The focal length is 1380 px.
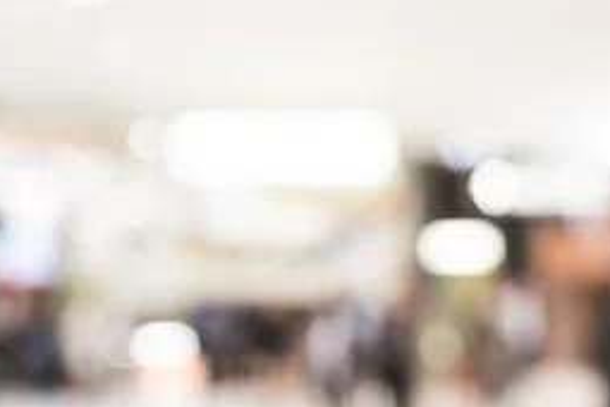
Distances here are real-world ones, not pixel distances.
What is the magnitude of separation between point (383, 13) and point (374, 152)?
355 inches

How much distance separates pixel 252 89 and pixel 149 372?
1030 cm

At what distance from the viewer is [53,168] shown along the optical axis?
906 inches

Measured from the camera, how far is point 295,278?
86.1 ft

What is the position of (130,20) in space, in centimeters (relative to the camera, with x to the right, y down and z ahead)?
(-183, -192, 1444)

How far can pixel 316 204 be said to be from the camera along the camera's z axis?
26.3m

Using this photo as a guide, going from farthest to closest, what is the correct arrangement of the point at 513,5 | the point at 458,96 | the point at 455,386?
1. the point at 455,386
2. the point at 458,96
3. the point at 513,5

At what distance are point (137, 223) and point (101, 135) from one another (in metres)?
2.95

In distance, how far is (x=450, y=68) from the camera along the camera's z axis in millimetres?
17526

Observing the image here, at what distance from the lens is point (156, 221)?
82.4ft

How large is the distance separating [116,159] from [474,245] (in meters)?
9.87

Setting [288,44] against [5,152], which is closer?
[288,44]

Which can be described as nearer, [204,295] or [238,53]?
[238,53]

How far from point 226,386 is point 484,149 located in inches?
261

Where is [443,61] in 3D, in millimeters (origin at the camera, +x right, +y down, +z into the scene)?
(1686, -1734, 17003)

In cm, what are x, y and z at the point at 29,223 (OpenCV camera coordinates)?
(-476, 35, 2368)

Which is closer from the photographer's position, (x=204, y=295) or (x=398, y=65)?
(x=398, y=65)

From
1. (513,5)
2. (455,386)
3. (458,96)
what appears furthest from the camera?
(455,386)

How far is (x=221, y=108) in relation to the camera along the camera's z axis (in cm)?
2101

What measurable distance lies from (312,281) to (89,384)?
6150 mm

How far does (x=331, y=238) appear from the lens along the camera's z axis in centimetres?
2655

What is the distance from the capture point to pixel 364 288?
2625 cm

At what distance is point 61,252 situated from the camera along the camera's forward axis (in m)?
24.0
